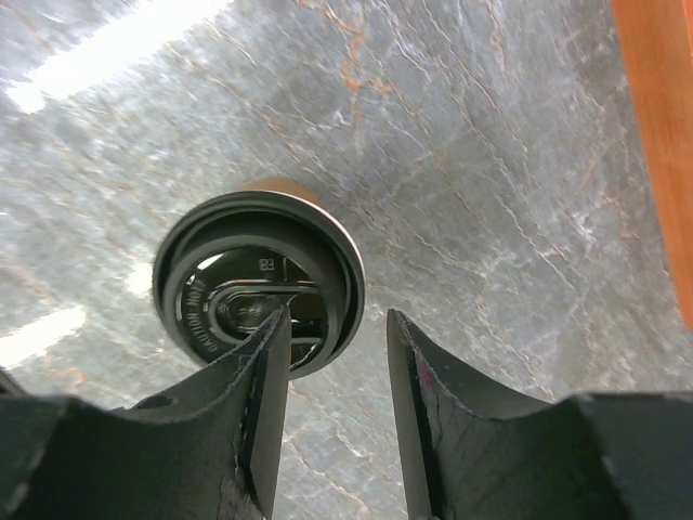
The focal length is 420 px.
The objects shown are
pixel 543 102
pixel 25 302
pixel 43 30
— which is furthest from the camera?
pixel 25 302

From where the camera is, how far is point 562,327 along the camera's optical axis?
1.044ft

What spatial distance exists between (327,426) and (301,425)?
21 mm

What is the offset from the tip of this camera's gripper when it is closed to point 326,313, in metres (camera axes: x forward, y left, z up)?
(0.016, 0.005, 0.000)

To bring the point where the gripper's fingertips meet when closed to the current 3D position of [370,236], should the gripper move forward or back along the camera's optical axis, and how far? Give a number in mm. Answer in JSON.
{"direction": "forward", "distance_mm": 127}

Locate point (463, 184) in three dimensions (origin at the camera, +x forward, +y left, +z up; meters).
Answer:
(0.268, -0.076, 0.048)

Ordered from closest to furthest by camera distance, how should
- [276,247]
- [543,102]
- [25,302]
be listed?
[276,247], [543,102], [25,302]

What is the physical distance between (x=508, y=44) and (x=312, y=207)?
0.163 meters

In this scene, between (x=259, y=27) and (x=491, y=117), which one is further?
(x=491, y=117)

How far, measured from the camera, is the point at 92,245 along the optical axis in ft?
0.860

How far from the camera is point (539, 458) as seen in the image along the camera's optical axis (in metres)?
0.041

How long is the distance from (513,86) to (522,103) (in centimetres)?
1.2

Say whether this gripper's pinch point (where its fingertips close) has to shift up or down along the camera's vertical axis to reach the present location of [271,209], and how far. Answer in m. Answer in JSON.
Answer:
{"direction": "up", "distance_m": 0.040}

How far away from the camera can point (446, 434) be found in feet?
0.211

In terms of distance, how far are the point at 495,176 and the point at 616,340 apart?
6.90 inches

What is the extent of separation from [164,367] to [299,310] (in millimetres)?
182

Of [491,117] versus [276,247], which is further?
[491,117]

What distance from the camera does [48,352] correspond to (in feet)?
0.947

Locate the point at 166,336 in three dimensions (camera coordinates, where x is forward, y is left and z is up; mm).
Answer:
(291, 123, -52)

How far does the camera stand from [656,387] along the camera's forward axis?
1.152 feet

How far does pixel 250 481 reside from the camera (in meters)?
0.080

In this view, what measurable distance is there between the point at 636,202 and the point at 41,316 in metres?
0.405

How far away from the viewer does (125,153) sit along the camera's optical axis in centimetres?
24.3

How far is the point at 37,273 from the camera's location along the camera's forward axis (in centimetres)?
26.6

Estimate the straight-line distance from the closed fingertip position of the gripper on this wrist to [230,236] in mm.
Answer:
50

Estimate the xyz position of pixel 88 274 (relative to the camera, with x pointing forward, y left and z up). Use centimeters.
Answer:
(26.9, 16.4, -0.9)

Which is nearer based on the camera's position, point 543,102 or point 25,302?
point 543,102
